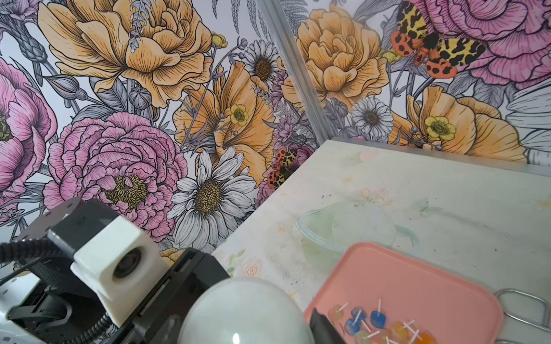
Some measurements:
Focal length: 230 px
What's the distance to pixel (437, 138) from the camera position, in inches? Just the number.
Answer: 23.2
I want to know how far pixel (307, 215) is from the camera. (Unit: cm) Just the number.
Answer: 61.9
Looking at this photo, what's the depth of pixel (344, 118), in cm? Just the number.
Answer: 76.9
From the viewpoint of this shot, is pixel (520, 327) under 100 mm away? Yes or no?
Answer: No
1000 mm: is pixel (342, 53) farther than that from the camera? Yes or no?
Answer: No
